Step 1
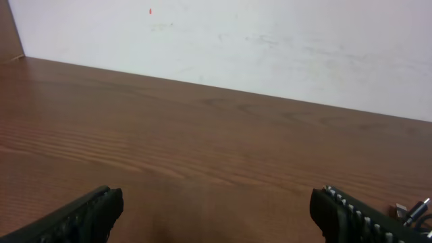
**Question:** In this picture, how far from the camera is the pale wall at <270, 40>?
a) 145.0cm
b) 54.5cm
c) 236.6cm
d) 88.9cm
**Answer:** b

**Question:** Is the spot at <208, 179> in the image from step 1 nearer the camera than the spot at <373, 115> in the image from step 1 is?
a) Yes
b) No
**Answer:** a

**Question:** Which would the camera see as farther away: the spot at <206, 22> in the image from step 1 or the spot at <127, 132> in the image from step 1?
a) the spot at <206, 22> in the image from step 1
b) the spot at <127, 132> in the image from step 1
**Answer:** a

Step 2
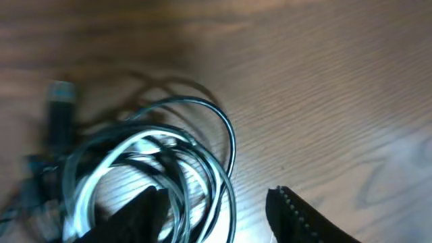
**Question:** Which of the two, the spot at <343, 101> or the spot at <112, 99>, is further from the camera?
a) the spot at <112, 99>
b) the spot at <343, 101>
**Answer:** b

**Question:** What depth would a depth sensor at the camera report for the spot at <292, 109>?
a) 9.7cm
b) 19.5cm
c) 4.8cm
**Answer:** b

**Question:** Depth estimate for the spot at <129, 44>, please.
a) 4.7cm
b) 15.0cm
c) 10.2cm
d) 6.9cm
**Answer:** b

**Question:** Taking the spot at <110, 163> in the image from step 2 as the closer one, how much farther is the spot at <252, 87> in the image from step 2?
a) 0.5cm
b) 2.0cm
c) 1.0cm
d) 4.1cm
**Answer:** d

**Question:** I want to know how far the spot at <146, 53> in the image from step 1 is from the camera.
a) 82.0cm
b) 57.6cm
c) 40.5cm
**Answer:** b

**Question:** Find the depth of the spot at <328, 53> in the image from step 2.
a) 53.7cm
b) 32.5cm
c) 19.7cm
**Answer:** c

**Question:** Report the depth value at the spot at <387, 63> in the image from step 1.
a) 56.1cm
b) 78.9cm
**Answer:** a

